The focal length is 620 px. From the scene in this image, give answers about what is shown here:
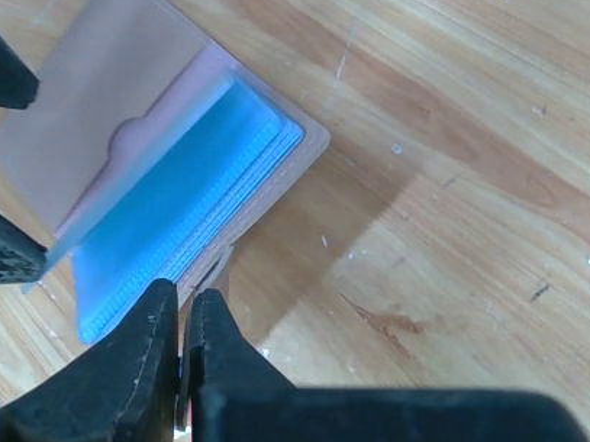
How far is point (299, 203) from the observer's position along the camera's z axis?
0.228m

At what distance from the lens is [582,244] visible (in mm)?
202

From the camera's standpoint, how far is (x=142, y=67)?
0.255 meters

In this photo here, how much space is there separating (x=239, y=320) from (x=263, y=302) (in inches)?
0.45

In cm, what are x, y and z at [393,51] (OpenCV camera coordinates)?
(3.4, -6.0, 22.6)

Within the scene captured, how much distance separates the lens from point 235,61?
0.792ft

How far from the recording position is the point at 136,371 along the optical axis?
0.090 meters

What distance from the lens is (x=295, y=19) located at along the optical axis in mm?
238

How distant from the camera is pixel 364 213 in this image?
0.222 metres

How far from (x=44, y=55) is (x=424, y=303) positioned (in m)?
0.196

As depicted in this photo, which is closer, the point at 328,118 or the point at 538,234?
the point at 538,234

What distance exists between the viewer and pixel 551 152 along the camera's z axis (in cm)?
20.8

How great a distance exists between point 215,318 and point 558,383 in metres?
0.127

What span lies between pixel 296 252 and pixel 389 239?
0.033 m

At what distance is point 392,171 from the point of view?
0.221 metres

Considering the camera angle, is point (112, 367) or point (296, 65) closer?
point (112, 367)

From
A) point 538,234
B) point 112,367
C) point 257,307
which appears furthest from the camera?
point 257,307

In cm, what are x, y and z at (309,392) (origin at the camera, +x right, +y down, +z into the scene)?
(0.1, 1.0, 3.5)

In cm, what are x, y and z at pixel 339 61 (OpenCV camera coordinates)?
(1.5, -5.8, 23.1)

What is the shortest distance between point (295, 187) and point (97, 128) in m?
0.092

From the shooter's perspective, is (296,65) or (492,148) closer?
(492,148)

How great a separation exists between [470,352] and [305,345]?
0.054 metres

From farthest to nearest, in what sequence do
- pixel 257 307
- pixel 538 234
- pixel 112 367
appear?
pixel 257 307 → pixel 538 234 → pixel 112 367
